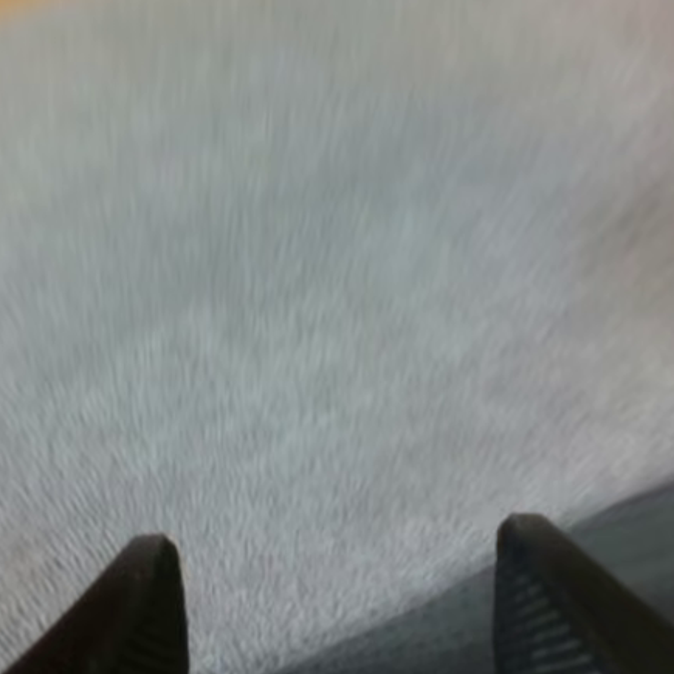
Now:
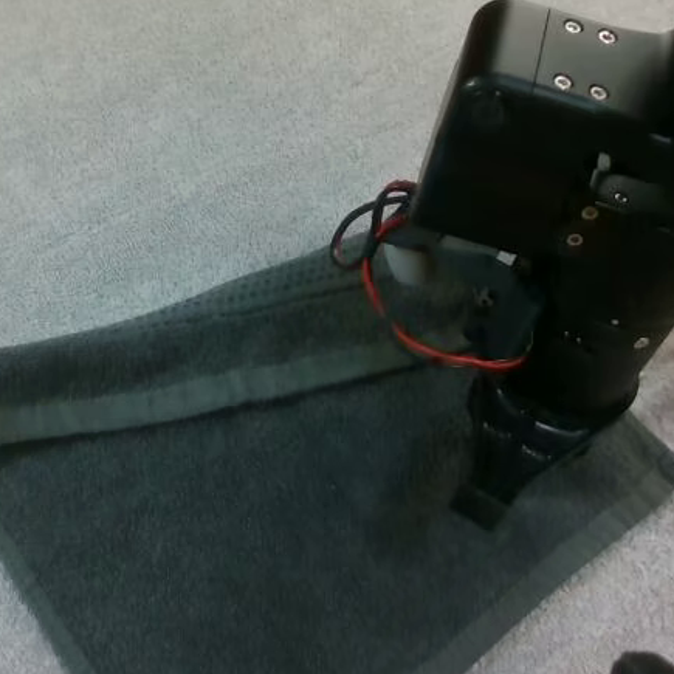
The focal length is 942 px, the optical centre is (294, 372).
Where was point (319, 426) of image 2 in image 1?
out of view
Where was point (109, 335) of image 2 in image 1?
out of view
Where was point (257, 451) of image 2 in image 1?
out of view
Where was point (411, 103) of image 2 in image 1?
out of view
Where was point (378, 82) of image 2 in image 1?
out of view
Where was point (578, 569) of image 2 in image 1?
out of view
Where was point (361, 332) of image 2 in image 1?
out of view
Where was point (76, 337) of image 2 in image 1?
out of view
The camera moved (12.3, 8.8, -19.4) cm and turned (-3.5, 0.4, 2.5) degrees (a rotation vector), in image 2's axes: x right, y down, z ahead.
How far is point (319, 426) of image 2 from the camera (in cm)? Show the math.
Match in image 1: out of view, so can't triangulate
Estimated depth ≈ 37.2 cm
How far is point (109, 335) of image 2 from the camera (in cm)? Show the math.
Match in image 1: out of view, so can't triangulate
Estimated depth ≈ 38.2 cm
